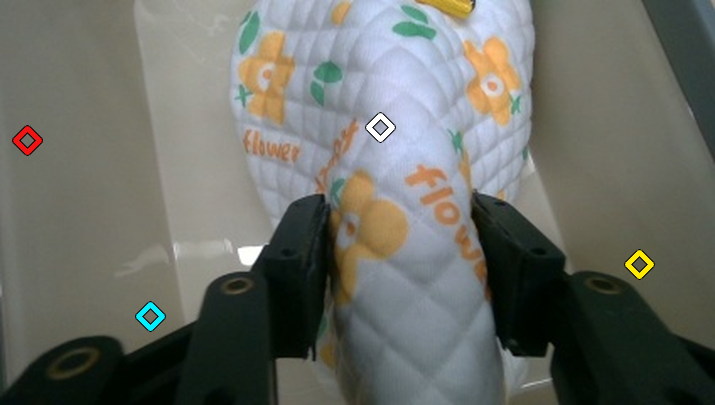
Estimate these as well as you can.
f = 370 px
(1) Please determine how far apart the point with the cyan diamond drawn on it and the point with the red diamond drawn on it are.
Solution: In the real scene, the point with the cyan diamond drawn on it and the point with the red diamond drawn on it are separated by 7.8 cm, point to point.
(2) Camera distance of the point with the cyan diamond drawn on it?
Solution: The point with the cyan diamond drawn on it has a depth from the camera of 15.0 cm.
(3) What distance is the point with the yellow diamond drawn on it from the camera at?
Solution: The z-distance from the camera to the point with the yellow diamond drawn on it is 12.6 cm.
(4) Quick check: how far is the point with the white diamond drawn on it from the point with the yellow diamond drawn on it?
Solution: distance from the point with the white diamond drawn on it to the point with the yellow diamond drawn on it is roughly 11.2 cm
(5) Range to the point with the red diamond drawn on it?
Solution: The camera is separated from the point with the red diamond drawn on it by 11.4 cm.
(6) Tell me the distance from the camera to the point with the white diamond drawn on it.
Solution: The depth of the point with the white diamond drawn on it is 7.7 cm.
